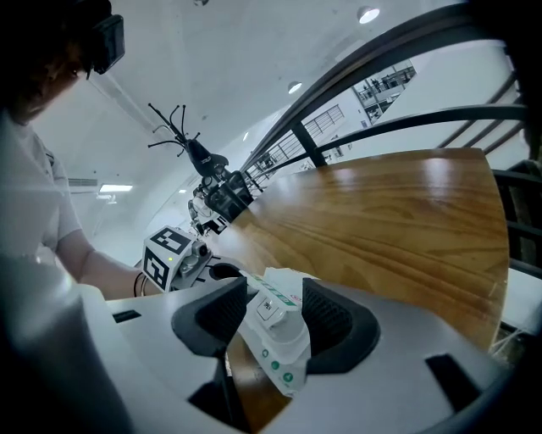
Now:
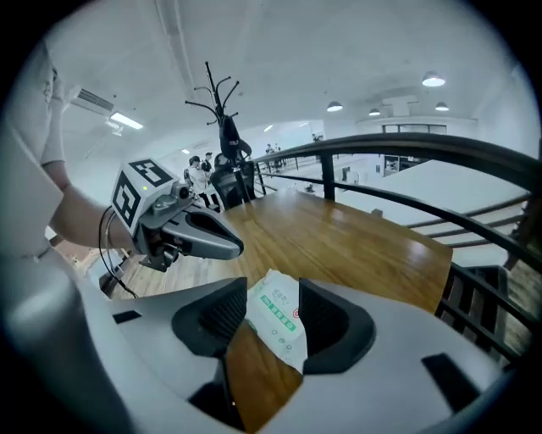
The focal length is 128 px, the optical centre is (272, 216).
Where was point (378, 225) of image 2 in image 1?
[382, 163]
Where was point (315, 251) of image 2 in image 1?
[317, 225]
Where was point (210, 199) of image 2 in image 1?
[218, 222]
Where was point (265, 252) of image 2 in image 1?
[264, 249]
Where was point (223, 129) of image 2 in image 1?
[191, 152]
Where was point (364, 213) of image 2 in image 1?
[361, 159]
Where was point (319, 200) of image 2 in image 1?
[311, 171]
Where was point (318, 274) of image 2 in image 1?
[327, 251]
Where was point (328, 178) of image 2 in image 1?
[309, 146]
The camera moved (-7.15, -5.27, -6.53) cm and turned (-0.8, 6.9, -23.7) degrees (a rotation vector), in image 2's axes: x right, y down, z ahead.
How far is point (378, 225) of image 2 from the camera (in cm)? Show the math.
Same point in image 1: (382, 163)
Lens distortion: too large to triangulate
Estimated depth ≈ 35.8 cm
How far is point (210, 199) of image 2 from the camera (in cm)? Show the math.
Same point in image 1: (218, 222)
Lens distortion: small
Without the rotation = (218, 222) rotated by (0.8, -6.9, 23.7) degrees = (202, 194)
Disparity in x = 202 − 210 = -8 px, too small to triangulate
Estimated depth ≈ 213.7 cm
